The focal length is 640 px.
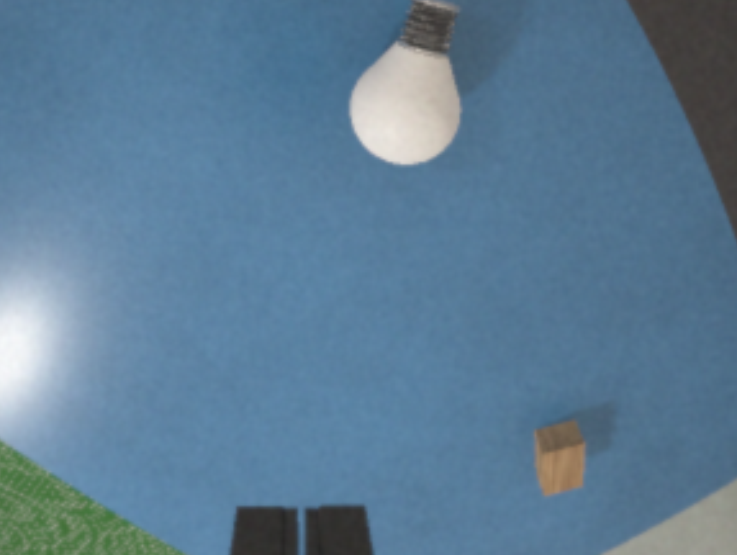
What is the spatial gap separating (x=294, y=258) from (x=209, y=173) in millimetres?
41

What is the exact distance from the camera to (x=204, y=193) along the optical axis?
0.647 feet

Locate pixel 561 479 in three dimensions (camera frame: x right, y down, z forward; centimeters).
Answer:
(8.8, 8.8, 27.1)

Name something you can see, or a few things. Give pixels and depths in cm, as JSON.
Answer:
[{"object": "bulb", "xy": [412, 88], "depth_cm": 15.9}, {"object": "block", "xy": [561, 458], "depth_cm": 26.3}]

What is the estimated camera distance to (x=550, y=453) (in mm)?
260

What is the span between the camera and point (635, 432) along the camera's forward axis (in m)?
0.281

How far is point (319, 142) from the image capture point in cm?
19.2

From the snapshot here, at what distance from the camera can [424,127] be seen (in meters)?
0.161

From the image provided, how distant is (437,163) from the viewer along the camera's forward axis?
0.200 metres

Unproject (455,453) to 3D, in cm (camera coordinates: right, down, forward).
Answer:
(3.9, 7.7, 27.5)

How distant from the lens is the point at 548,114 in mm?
193

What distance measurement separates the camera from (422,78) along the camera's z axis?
159mm
